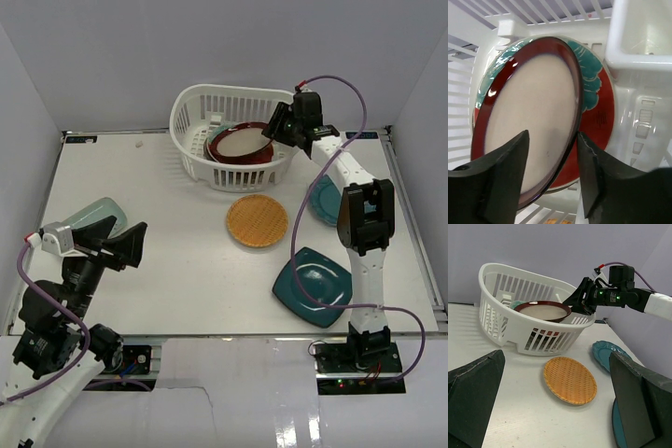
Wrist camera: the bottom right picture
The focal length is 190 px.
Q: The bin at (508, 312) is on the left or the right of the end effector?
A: left
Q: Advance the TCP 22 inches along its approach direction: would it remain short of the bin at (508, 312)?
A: No
